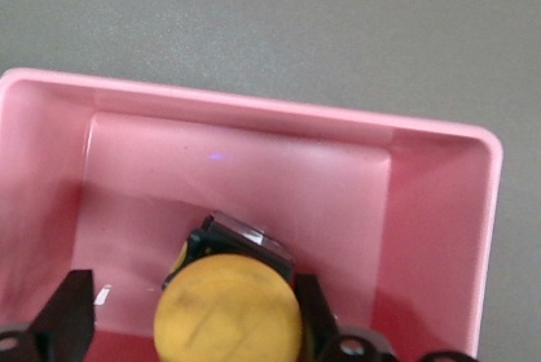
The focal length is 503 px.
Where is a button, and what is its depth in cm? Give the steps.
Pixel: (227, 326)
Edges: (153, 331), (302, 331)
Size in the image = 302 - 153 = 149 px
Real size ≈ 3.8 cm
Distance from the camera = focal length · real size / size in the image = 503 · 3.8 / 149 = 12.8 cm
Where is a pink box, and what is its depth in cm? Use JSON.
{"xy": [239, 107], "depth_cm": 14.9}
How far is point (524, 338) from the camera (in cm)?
20.8
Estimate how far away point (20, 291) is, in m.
0.16
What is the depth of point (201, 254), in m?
0.17
